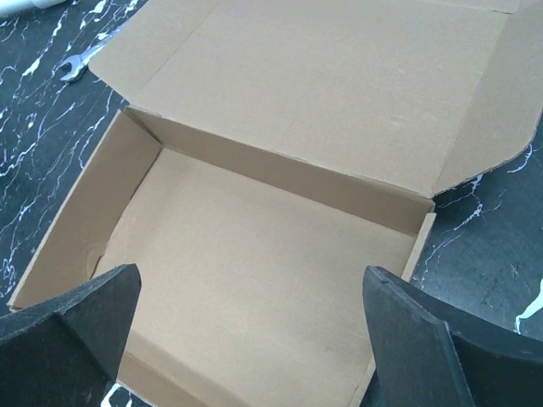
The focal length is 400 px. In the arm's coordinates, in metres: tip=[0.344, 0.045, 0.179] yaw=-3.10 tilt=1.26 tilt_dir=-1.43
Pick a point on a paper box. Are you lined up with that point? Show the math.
Paper box: pixel (312, 92)
Spot straight below the gripper: (319, 327)
Error right in the picture: about 0.013 m
Error up in the picture: about 0.167 m
Picture right, in the arm's axes = (cos(yaw), sin(yaw)) = (cos(-3.10), sin(-3.10)) = (-0.999, -0.042)
Picture up, in the arm's axes = (-sin(yaw), cos(yaw)) = (0.042, -0.999)
Move = error right * picture right + error up * picture up = 0.013 * (-0.999, -0.042) + 0.167 * (0.042, -0.999) = (-0.006, -0.167) m
New position = tip + move = (0.344, 0.045) + (-0.006, -0.167) = (0.338, -0.122) m
Length of the move = sqrt((-0.006)^2 + (-0.167)^2) = 0.167 m
Lined up (within 0.02 m)? 0.167 >= 0.02, so no
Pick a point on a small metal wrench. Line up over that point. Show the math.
Small metal wrench: pixel (74, 66)
Spot straight below the gripper: (319, 327)
Error right in the picture: about -0.261 m
Error up in the picture: about 0.300 m
Picture right, in the arm's axes = (cos(yaw), sin(yaw)) = (cos(-3.10), sin(-3.10)) = (-0.999, -0.042)
Picture up, in the arm's axes = (-sin(yaw), cos(yaw)) = (0.042, -0.999)
Move = error right * picture right + error up * picture up = -0.261 * (-0.999, -0.042) + 0.300 * (0.042, -0.999) = (0.273, -0.289) m
New position = tip + move = (0.344, 0.045) + (0.273, -0.289) = (0.617, -0.244) m
Length of the move = sqrt(0.273^2 + (-0.289)^2) = 0.398 m
Lined up already (within 0.02 m)? 0.398 >= 0.02, so no
